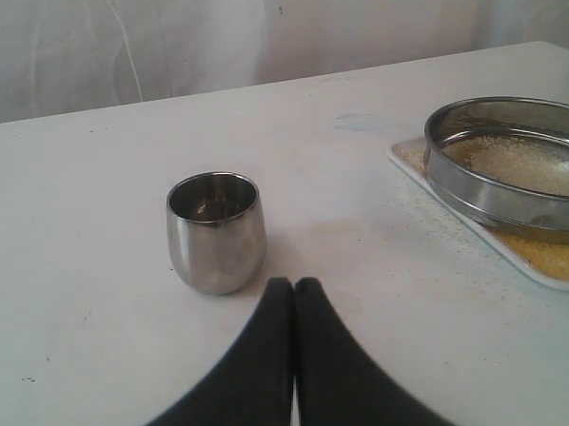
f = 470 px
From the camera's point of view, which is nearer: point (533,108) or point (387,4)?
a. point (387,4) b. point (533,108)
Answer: b
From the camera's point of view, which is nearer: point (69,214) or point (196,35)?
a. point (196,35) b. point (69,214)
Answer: b
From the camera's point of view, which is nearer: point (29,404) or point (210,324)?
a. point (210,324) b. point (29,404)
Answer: b
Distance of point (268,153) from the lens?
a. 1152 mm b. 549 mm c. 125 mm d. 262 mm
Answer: b
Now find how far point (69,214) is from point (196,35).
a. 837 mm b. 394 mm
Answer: b
